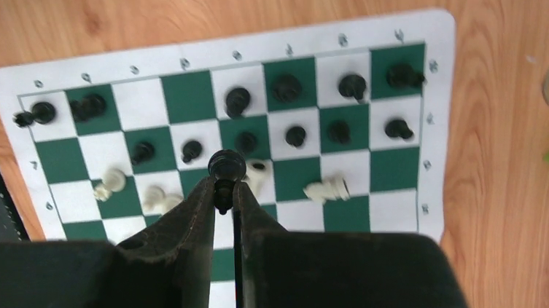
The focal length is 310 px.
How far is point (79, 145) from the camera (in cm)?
24.6
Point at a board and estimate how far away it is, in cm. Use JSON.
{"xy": [163, 85], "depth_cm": 22.8}
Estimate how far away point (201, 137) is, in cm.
23.9
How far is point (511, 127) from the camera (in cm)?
22.7
